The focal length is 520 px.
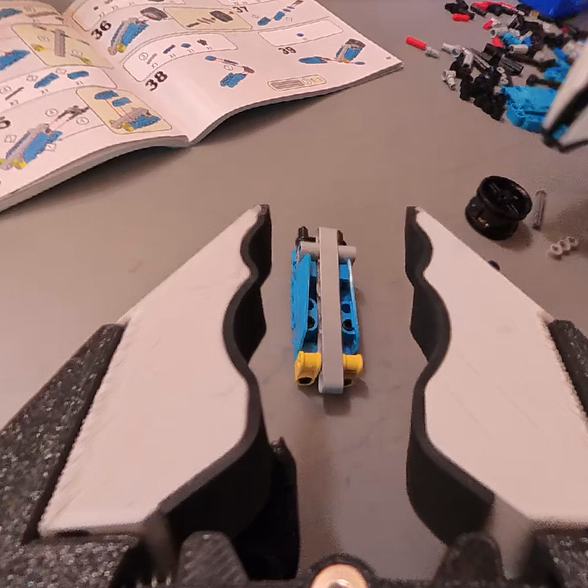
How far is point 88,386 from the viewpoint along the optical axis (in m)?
0.085

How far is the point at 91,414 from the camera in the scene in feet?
0.264

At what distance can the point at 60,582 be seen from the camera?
61mm

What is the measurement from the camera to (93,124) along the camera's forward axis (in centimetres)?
24.3

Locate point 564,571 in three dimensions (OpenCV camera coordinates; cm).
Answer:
(3.1, 3.1, 5.7)

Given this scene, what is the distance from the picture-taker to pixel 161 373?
86mm

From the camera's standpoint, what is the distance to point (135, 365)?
0.087m

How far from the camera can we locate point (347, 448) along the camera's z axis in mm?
193

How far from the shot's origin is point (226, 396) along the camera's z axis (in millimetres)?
81

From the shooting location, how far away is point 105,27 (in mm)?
300

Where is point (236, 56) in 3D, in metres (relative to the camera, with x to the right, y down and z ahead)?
(-0.032, -0.143, 0.307)

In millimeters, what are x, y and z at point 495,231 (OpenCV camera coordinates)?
(111, -34, 269)
